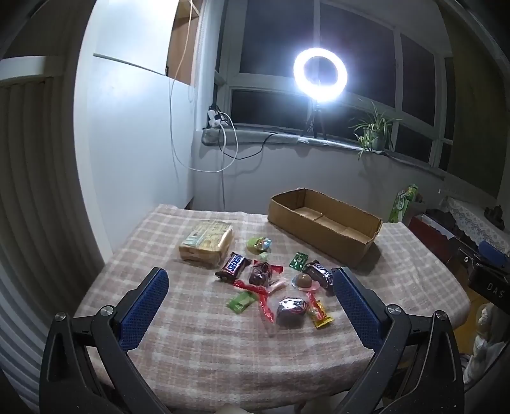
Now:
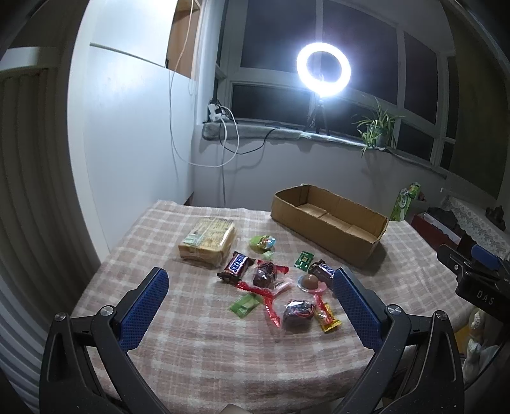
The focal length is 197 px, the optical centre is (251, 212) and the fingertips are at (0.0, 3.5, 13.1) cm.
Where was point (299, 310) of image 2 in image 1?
[292, 306]
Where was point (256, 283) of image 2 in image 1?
[251, 282]
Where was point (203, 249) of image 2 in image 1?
[202, 249]
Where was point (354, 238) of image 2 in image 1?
[348, 239]
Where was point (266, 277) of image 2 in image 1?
[261, 276]
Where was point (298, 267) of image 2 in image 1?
[293, 267]
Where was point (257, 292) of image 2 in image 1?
[253, 290]
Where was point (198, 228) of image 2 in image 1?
[197, 230]
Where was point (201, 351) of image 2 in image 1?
[200, 344]
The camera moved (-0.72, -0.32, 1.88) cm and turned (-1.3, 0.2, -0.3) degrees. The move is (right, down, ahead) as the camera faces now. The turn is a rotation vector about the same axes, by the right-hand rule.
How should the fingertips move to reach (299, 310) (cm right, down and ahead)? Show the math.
In image 1: (292, 306)
Lens distortion: too large to triangulate
Estimated depth ≈ 21.9 cm
Right of the camera ≈ 6.0 cm
Down from the camera ≈ 12.3 cm
Offset = (right, down, depth) − fingertips = (6.0, 12.3, 21.9) − (0.0, 3.5, 13.1) = (6.0, 8.8, 8.8) cm
Is that point where the fingertips would close? no
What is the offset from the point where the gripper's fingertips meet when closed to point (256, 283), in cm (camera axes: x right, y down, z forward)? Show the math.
In image 1: (251, 282)
Lens distortion: small
Without the rotation = (251, 282) rotated by (1.3, -0.2, 0.3) degrees = (250, 277)
Parallax in x = 250 − 256 = -6 px, too small to triangulate
Estimated depth ≈ 27.3 cm
Right of the camera ≈ 0.7 cm
Down from the camera ≈ 10.5 cm
Offset = (right, down, depth) − fingertips = (0.7, 10.5, 27.3) − (0.0, 3.5, 13.1) = (0.7, 7.0, 14.2) cm
Is that point where the fingertips would close? no
